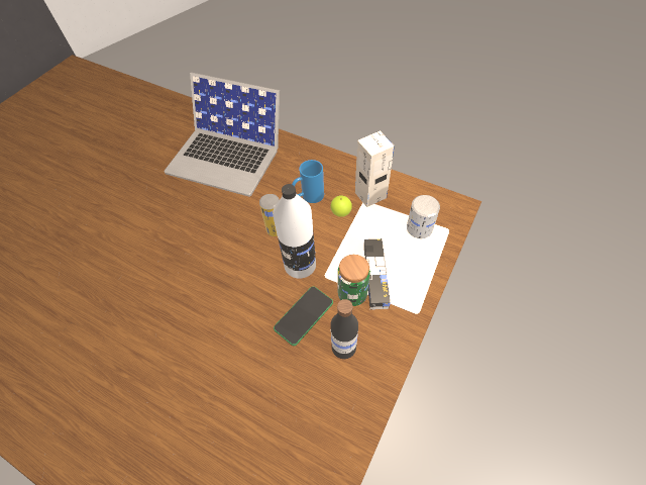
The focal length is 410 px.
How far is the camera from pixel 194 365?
0.981 metres

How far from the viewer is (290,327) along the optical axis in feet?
3.335

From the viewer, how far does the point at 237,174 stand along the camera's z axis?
1.304m

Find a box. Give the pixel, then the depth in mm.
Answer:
[373, 168], 1096 mm

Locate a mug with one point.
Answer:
(311, 184)

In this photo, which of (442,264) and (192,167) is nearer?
(442,264)

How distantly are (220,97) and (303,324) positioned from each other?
2.598 feet

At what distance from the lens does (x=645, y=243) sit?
2151 mm

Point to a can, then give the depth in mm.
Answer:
[423,216], 1071 mm

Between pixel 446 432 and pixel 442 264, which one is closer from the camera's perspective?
pixel 442 264

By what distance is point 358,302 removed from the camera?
103.3 cm

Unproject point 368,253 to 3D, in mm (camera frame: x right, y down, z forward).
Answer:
(122, 28, 1094)

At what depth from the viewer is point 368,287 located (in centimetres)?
104.7

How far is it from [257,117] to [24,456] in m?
1.058

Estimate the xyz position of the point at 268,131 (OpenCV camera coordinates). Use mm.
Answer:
(-176, -359, 1334)

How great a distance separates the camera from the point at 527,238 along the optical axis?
218.9 cm

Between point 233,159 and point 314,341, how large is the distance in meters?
0.672

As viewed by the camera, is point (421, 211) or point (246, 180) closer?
point (421, 211)

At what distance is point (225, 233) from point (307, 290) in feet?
1.003

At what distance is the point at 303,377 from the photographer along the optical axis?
957mm
